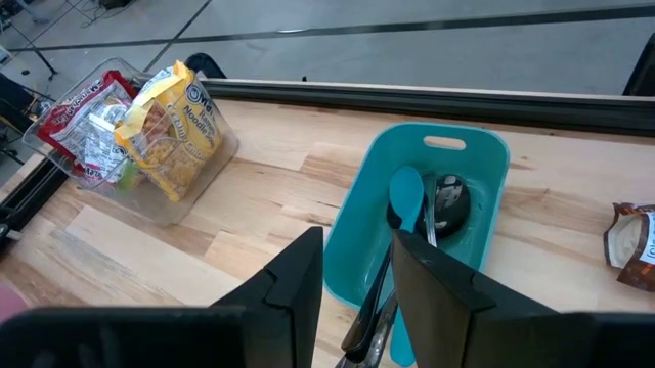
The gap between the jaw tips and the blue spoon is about 19.0 centimetres.
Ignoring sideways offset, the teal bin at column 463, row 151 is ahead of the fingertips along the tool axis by 16.9 centimetres.
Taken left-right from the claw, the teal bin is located 10.0 centimetres to the right.
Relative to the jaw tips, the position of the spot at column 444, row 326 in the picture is lower.
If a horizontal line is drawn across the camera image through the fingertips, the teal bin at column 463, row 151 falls above it.
